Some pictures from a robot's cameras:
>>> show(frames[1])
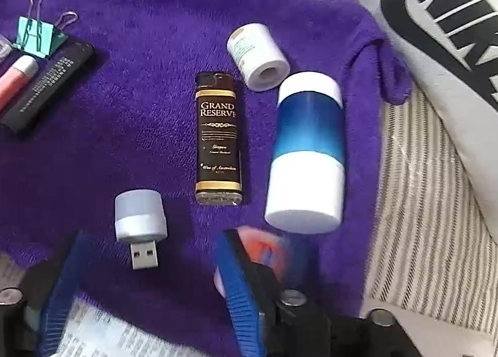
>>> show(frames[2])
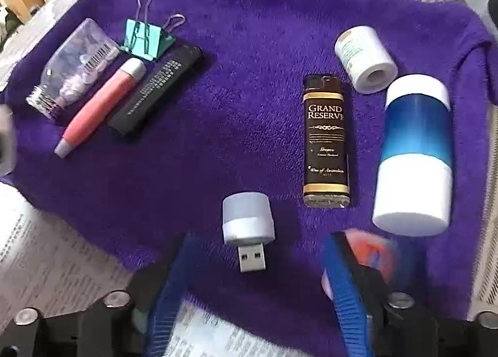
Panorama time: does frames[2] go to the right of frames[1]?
no
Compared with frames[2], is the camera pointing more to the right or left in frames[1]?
right
